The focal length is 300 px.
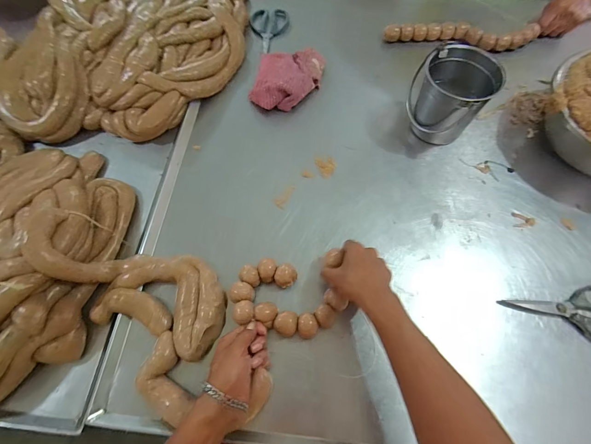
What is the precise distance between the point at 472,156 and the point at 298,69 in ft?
1.330

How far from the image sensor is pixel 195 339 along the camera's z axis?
1.467ft

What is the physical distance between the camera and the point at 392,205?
0.569 meters

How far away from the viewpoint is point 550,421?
1.391 feet

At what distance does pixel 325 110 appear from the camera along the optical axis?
2.149ft

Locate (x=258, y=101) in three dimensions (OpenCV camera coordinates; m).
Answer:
(-0.079, -0.262, 0.655)

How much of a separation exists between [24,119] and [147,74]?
26.9cm

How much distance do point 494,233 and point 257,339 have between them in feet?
1.466

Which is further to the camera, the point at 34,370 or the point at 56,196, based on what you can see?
the point at 56,196

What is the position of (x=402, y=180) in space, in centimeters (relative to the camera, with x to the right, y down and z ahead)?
(21.0, -8.1, 59.4)

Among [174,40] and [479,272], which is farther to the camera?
[174,40]

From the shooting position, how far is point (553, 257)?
20.45 inches

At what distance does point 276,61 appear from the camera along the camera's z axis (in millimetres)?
693

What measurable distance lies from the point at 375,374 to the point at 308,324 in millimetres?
124

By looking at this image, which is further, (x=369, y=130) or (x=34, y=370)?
(x=369, y=130)

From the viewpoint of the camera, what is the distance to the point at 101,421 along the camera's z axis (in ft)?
1.399

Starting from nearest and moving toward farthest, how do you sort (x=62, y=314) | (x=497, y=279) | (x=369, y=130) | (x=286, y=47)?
(x=62, y=314), (x=497, y=279), (x=369, y=130), (x=286, y=47)

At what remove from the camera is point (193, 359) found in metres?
0.445

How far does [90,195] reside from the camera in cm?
54.5

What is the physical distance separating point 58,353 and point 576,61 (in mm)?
1006

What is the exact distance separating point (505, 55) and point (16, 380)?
3.744 feet

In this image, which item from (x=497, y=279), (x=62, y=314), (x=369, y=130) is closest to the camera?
(x=62, y=314)

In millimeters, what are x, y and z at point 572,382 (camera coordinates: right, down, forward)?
(404, 234, 441)
